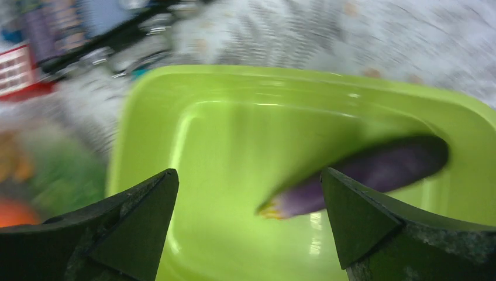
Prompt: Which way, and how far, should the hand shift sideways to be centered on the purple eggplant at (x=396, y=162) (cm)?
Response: 14.0 centimeters right.

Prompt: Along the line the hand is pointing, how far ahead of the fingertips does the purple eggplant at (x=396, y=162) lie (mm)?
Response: 58 millimeters or so.

